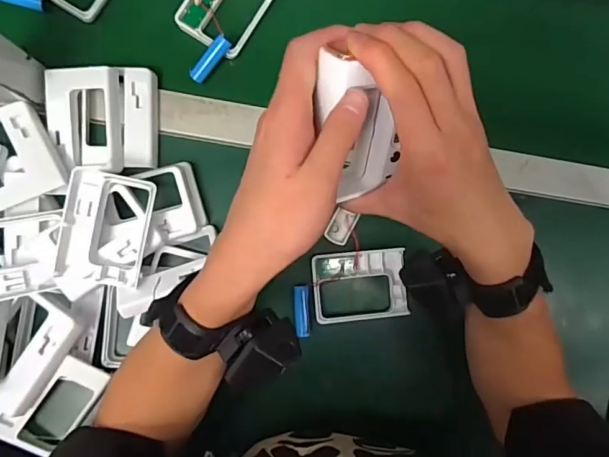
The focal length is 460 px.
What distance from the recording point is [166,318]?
29.7cm

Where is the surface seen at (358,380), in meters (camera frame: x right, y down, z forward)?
(0.059, 0.165, 0.494)

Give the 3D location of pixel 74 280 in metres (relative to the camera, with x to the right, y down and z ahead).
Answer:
(-0.195, 0.044, 0.405)

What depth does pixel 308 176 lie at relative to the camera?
0.240m

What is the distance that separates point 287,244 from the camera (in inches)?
9.93

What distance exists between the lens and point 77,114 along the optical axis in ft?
1.438

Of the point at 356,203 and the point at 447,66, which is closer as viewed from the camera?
the point at 447,66

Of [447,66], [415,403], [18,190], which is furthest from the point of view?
[415,403]

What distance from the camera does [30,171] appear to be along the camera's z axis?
416mm

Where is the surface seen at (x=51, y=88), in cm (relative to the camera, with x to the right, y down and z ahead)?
(-23.0, -12.8, 43.7)

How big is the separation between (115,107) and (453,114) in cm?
31.2

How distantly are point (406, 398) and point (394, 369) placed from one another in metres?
0.031

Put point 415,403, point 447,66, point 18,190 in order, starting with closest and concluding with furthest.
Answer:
point 447,66
point 18,190
point 415,403

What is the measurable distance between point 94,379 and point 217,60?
1.039ft

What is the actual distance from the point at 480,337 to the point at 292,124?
24.7 centimetres

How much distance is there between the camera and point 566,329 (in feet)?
1.570

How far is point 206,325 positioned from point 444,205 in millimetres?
163

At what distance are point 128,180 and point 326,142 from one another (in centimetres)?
22.4

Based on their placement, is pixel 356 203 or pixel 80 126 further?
pixel 80 126

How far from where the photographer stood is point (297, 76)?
0.804ft

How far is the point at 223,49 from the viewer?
443mm

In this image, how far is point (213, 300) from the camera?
0.917ft
